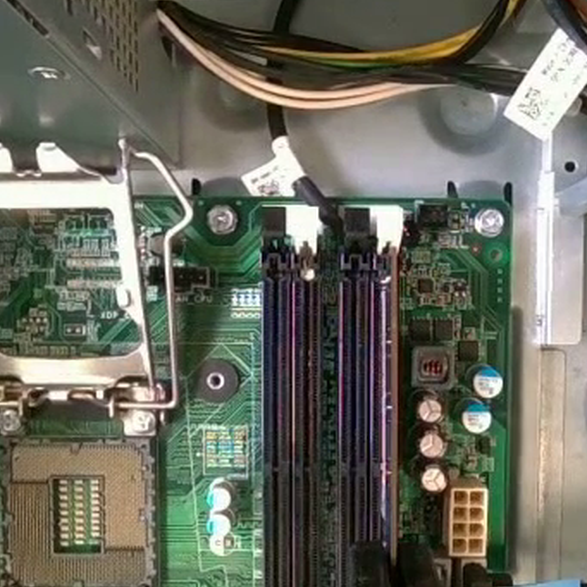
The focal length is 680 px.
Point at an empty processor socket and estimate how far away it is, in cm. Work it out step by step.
Position in the image: (78, 510)
Opposite edges: (4, 514), (152, 514)
Size in the image = 152 − 4 = 148 px
Physical size ≈ 4.0 cm
Depth = focal length × physical size ÷ size in the image = 680 × 4.0 ÷ 148 = 18.4 cm
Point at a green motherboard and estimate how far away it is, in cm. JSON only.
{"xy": [224, 451], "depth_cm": 18.6}
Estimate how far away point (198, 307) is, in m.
0.184
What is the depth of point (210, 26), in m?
0.168
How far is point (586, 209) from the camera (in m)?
0.177
